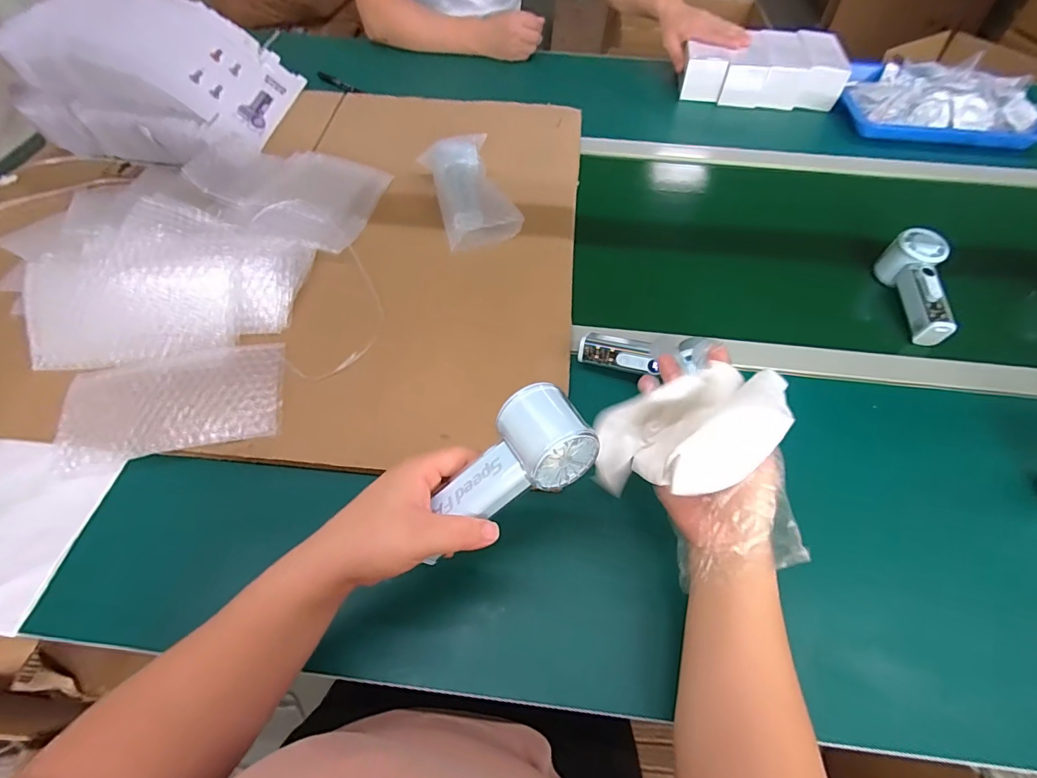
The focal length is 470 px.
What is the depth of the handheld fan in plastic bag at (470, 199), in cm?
67.9
